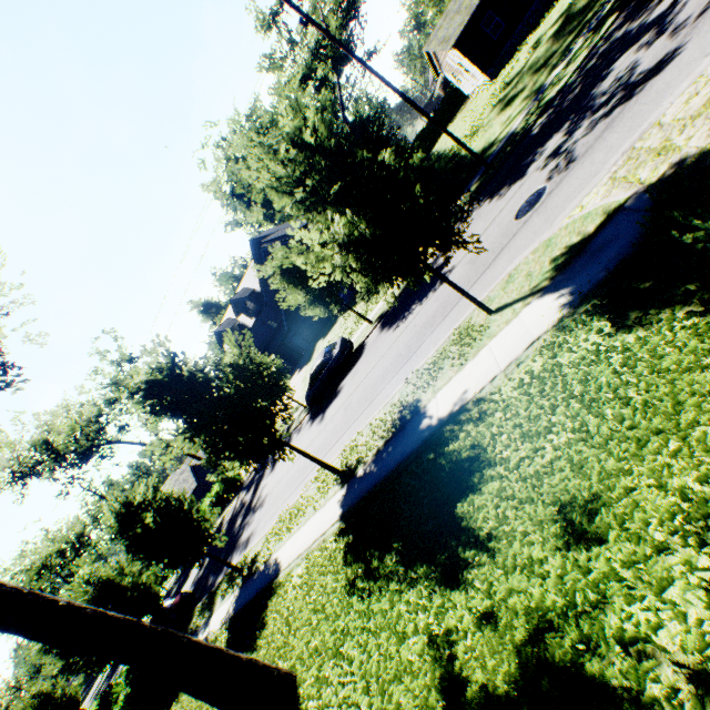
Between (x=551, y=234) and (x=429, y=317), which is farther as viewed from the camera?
(x=429, y=317)

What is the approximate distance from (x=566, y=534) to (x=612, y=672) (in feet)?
3.92

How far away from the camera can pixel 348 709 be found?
477 centimetres

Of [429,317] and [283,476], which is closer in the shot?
[429,317]

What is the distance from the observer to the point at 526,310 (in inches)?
283

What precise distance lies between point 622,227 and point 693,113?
239cm

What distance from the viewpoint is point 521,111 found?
17.7 metres

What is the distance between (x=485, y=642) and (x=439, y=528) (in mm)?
2035

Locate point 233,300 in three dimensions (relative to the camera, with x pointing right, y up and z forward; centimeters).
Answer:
(-1378, 623, 4028)

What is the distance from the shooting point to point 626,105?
27.7 ft

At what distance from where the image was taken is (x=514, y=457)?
5051mm

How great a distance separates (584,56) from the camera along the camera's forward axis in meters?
13.4

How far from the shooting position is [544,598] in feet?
10.9

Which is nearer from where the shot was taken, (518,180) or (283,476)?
(518,180)

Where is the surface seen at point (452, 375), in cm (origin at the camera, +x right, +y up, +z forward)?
(231, -49, 845)

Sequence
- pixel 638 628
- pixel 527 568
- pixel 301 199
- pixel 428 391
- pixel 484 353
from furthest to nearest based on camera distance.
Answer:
pixel 428 391
pixel 484 353
pixel 301 199
pixel 527 568
pixel 638 628

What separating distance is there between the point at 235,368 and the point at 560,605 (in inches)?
380

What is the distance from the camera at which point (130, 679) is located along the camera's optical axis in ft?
51.3

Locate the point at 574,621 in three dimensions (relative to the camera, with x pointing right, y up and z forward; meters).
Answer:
(1.80, -2.20, 2.92)

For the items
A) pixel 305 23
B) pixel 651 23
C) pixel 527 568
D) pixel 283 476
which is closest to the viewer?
pixel 527 568

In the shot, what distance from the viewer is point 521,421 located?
545 centimetres

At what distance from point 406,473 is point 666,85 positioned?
9.78 meters

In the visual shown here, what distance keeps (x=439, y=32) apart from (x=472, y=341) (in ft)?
113
